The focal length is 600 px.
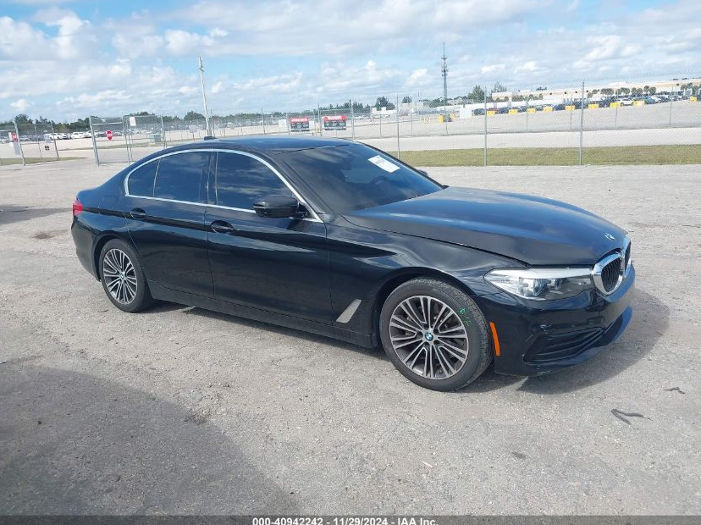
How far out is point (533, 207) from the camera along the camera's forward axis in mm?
4479

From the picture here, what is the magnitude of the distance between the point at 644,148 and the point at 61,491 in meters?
20.6

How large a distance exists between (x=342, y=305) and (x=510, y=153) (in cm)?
1819

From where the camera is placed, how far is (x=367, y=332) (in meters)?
4.13

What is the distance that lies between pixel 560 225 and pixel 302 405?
6.85 feet

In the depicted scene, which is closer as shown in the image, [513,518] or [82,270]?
[513,518]

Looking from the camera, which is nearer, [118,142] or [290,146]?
[290,146]

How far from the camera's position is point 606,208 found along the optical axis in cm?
952

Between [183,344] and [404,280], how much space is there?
6.77ft

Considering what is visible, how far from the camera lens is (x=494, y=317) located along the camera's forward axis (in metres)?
3.57

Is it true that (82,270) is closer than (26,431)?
No

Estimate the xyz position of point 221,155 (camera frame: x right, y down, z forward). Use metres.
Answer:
(-1.07, -0.89, 4.95)

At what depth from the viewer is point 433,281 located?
148 inches

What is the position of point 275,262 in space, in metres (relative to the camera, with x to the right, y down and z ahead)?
(-0.55, 0.00, 4.43)

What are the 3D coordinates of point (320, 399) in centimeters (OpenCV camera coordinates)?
(-19, 89, 388)

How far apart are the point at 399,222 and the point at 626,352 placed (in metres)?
1.91

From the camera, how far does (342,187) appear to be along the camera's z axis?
4574 mm

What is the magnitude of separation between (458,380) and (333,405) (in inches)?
31.4

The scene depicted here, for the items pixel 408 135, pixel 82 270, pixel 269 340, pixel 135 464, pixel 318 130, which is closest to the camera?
pixel 135 464

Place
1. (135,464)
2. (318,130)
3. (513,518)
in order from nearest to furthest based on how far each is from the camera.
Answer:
(513,518)
(135,464)
(318,130)

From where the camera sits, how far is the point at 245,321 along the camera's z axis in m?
5.38

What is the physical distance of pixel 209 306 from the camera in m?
5.03

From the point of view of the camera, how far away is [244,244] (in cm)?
459
